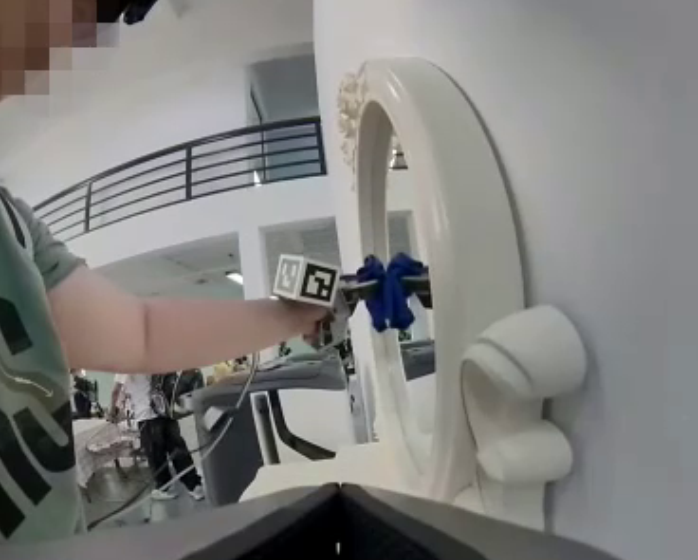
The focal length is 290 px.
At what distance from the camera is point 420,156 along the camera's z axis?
0.20 m

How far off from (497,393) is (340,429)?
109.2cm

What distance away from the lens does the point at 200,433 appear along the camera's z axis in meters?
0.97

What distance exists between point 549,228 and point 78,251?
4270 millimetres

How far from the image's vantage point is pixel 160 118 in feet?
10.49

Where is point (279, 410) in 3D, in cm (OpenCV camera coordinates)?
(-26.7, 49.5, 100.1)

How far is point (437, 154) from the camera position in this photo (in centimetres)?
18.2

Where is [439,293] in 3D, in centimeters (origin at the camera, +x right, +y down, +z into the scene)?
(5.7, 0.7, 18.1)

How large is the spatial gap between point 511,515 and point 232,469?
1167mm

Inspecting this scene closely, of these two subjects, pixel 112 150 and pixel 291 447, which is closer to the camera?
pixel 291 447

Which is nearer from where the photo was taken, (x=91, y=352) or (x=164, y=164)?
(x=91, y=352)

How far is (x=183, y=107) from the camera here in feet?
10.65

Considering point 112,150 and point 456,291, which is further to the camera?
point 112,150

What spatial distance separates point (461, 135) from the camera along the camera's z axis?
7.27 inches

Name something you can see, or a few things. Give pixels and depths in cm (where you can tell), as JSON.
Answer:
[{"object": "cloth", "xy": [389, 291], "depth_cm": 51.1}, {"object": "mirror", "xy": [458, 268]}]

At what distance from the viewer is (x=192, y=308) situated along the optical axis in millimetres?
419

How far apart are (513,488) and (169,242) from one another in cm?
337.4

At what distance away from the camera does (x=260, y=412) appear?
3.226 feet
